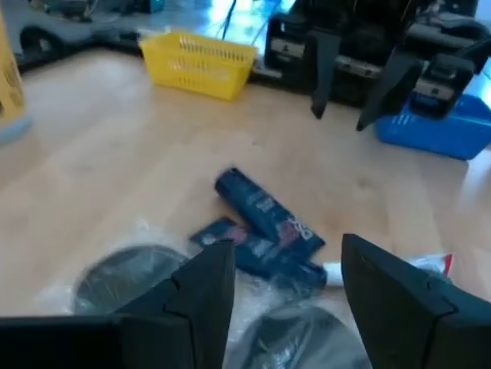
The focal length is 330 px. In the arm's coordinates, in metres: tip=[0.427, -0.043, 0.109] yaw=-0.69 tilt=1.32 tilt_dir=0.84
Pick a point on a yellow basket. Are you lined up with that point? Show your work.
Yellow basket: at (196, 63)
Spot straight below the gripper: below the image
Error right in the image ≈ -0.086 m
Error up in the image ≈ 0.396 m
Image right, in the arm's axes = (cos(yaw), sin(yaw)) = (cos(-0.69), sin(-0.69)) = (0.771, -0.637)
Image up, in the arm's axes = (-sin(yaw), cos(yaw)) = (0.637, 0.771)
Move = error right × image right + error up × image up = -0.086 × (0.771, -0.637) + 0.396 × (0.637, 0.771) = (0.186, 0.360) m
Target = tip + move = (0.427, -0.043) + (0.186, 0.360) = (0.613, 0.317) m
Distance to move = √(0.186² + 0.360²) = 0.405 m
Lined up (within 0.02 m)? 0.405 ≥ 0.02, so no
